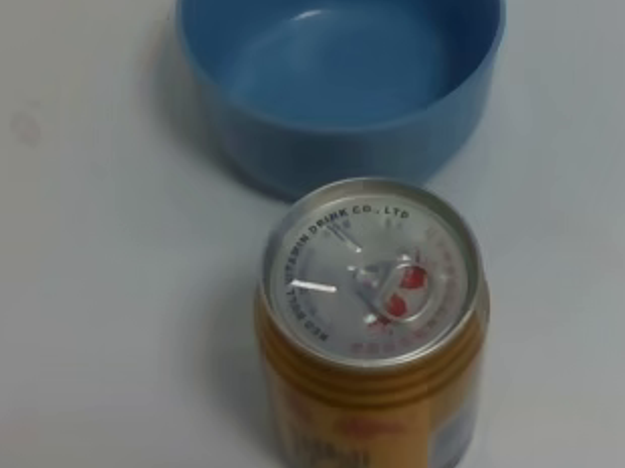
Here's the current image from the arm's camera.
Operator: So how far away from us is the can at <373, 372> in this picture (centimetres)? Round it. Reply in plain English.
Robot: It's about 31 cm away.
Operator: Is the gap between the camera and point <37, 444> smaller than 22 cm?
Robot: no
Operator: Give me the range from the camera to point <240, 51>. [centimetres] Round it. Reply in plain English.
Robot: Somewhere near 48 cm.
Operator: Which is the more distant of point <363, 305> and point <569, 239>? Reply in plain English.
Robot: Point <569, 239> is further.
